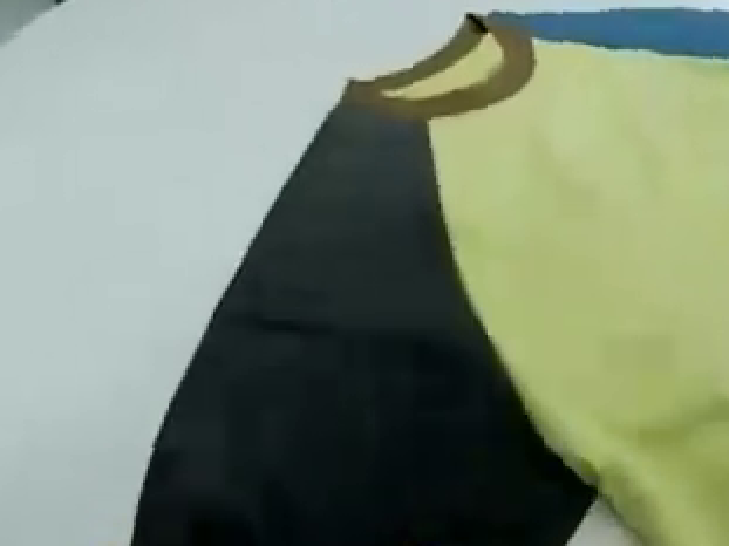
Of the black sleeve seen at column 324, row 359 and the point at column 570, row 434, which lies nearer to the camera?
the point at column 570, row 434
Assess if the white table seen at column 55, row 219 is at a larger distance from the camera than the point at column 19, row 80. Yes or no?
no
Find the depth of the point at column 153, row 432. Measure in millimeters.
~161 mm
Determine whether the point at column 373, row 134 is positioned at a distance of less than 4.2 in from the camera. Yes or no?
no
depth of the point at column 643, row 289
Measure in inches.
~6.9 in
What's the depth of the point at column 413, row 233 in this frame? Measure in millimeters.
~201 mm
